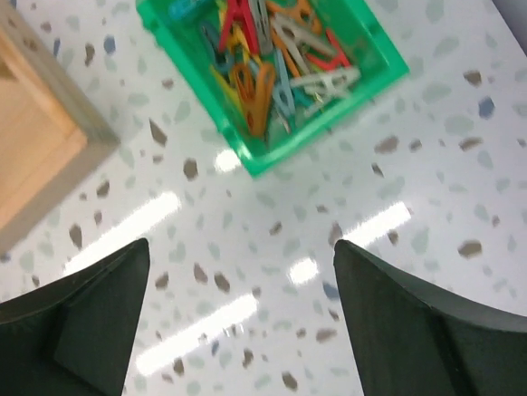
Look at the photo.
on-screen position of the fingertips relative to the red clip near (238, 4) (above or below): Below.
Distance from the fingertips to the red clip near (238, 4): 20.9 cm.
